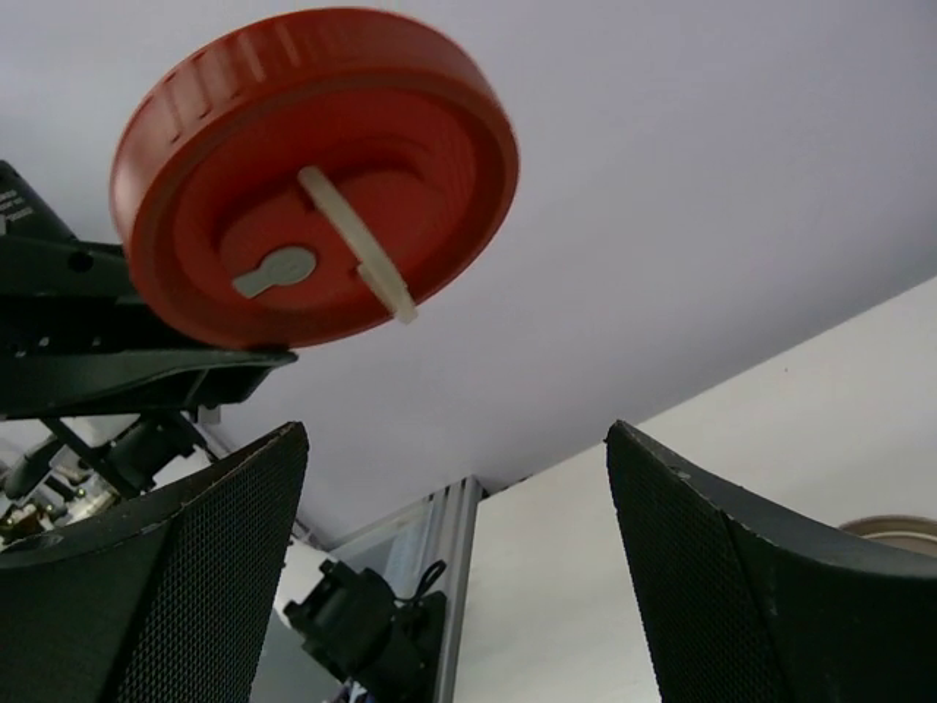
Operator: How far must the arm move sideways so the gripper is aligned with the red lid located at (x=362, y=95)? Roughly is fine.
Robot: 2 centimetres left.
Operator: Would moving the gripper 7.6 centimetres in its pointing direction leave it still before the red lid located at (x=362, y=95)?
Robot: No.
